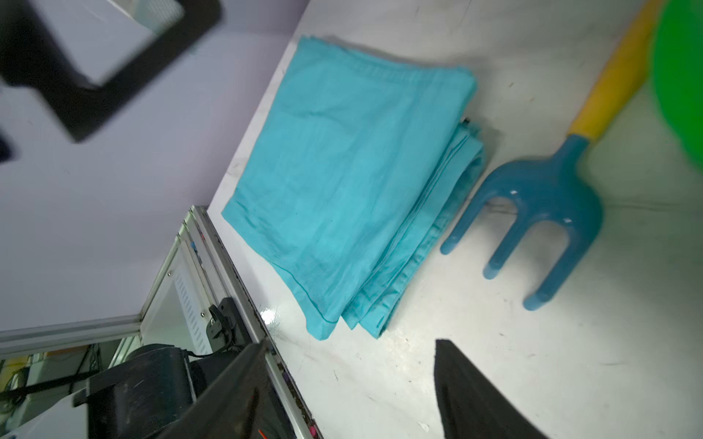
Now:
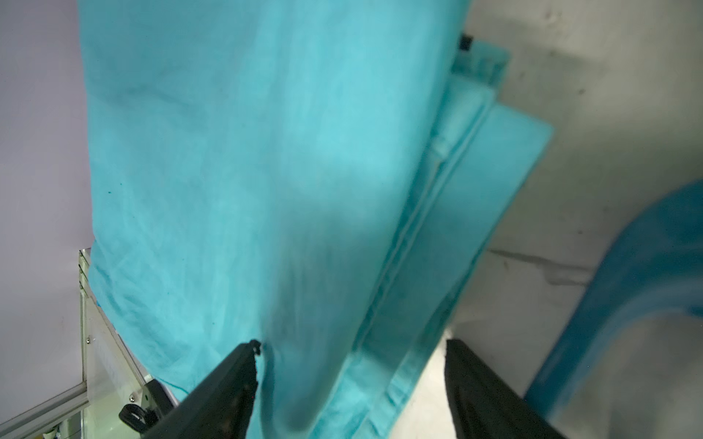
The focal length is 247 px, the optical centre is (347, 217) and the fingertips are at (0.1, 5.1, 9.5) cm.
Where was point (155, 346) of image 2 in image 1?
[274, 246]
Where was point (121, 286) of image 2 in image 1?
[258, 212]
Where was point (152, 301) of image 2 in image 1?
[278, 221]
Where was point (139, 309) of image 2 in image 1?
[266, 226]
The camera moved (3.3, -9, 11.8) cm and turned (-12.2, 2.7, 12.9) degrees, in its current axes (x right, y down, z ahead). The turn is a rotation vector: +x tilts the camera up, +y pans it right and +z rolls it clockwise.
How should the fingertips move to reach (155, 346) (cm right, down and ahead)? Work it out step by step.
In image 1: (274, 246)
Lens distortion: small
Corrected for the turn = (274, 246) rotated by (12.2, -2.7, -12.9) degrees = (264, 211)
Shift in y = 211 - 346 = -135 px
Pixels from centre = 211 - 217 = -6 px
Depth = (focal length * move down - pixels from centre * move ahead) / shift = (247 * (-9) - (-6) * 11.8) / (-135) = (-2223 - (-70.8)) / (-135) = -2152.2 / (-135) = 15.9 cm
Right of the camera: about -12.4 cm
Down from the camera: about 7.8 cm
From the fingertips = (right, down, depth) - fingertips = (-12.4, 7.8, 15.9) - (0.1, 5.1, 9.5) = (-12.5, 2.7, 6.4) cm
Is that point where the fingertips would close? no
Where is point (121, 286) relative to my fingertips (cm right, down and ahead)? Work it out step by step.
In image 1: (258, 212)
Lens distortion: small
Corrected for the turn = (258, 212) rotated by (12.2, -2.7, -12.9) degrees = (238, 181)
Shift in x = 238 - 121 = 117 px
Pixels from centre = 238 - 347 = -109 px
Depth = (focal length * move right - pixels from centre * move ahead) / shift = (247 * 3.3 - (-109) * 11.8) / 117 = (815.1 - (-1286.2)) / 117 = 2101.3 / 117 = 18.0 cm
Right of the camera: about -16.6 cm
Down from the camera: about 4.8 cm
From the fingertips = (right, down, depth) - fingertips = (-16.6, 4.8, 18.0) - (0.1, 5.1, 9.5) = (-16.7, -0.3, 8.5) cm
Is that point where the fingertips would close? no
